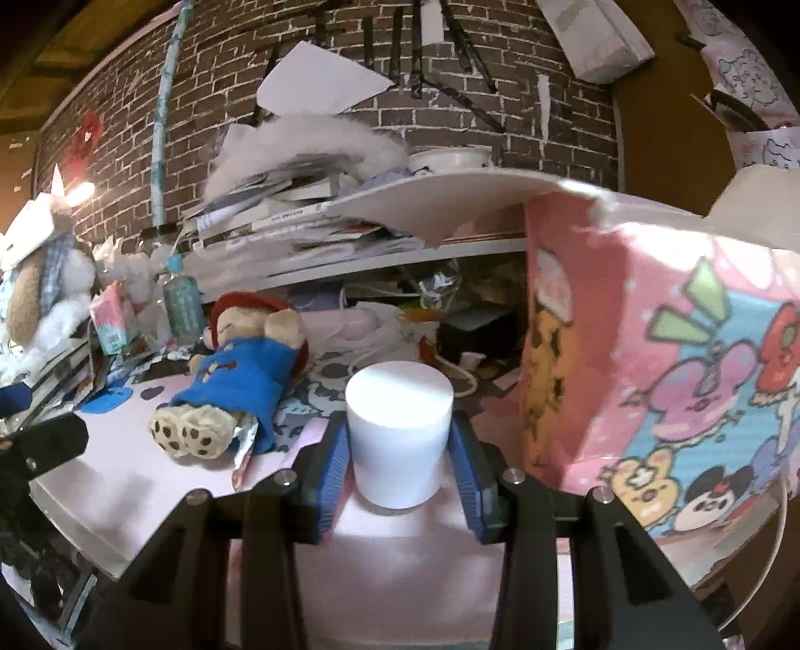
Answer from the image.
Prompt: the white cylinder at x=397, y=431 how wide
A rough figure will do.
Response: 3 cm

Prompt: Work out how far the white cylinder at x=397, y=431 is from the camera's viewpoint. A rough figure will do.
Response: 9 cm

